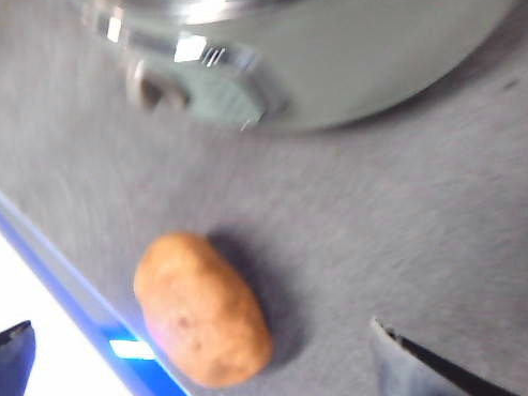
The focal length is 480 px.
**Question:** Check the length of the potato near (201, 311). Report lengths in inches. Format: JSON
**Answer:** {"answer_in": 3.6}

**Question:** What would you say the width of the potato near (201, 311) is? Report lengths in inches. Format: JSON
**Answer:** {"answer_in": 2.4}

